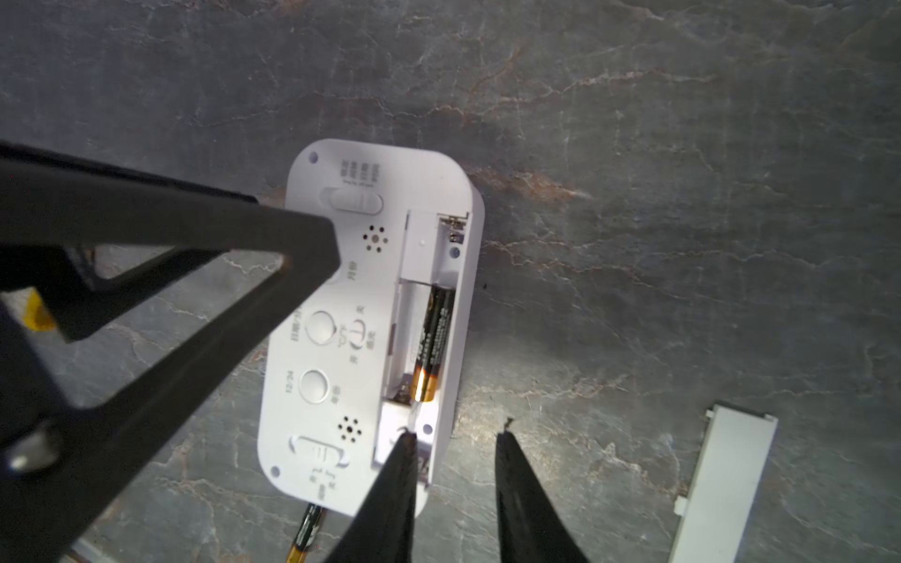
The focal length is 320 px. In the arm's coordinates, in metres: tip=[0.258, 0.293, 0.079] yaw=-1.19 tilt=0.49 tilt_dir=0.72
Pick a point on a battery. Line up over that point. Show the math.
Battery: at (434, 341)
Going straight down, the gripper lands at: (477, 379)
Offset right in the picture ~ -0.012 m
Offset up in the picture ~ 0.026 m
Picture right, in the arm's axes = (cos(yaw), sin(yaw)) = (cos(-1.19), sin(-1.19)) = (0.372, -0.928)
Picture up, in the arm's axes = (-sin(yaw), cos(yaw)) = (0.928, 0.372)
Move = offset right * picture right + offset up * picture up = -0.012 * (0.372, -0.928) + 0.026 * (0.928, 0.372) = (0.020, 0.021) m
Target = tip + move = (0.258, 0.293) + (0.020, 0.021) = (0.278, 0.314) m
Distance to move = sqrt(0.020**2 + 0.021**2) = 0.029 m
Already lined up (within 0.02 m)? 0.029 >= 0.02, so no
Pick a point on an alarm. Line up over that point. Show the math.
Alarm: at (341, 316)
Going straight down, the gripper lands at: (477, 379)
Offset right in the picture ~ -0.049 m
Offset up in the picture ~ 0.035 m
Picture right, in the arm's axes = (cos(yaw), sin(yaw)) = (cos(-1.19), sin(-1.19)) = (0.372, -0.928)
Picture up, in the arm's axes = (-sin(yaw), cos(yaw)) = (0.928, 0.372)
Move = offset right * picture right + offset up * picture up = -0.049 * (0.372, -0.928) + 0.035 * (0.928, 0.372) = (0.014, 0.058) m
Target = tip + move = (0.258, 0.293) + (0.014, 0.058) = (0.272, 0.351) m
Distance to move = sqrt(0.014**2 + 0.058**2) = 0.060 m
Already lined up (within 0.02 m)? 0.060 >= 0.02, so no
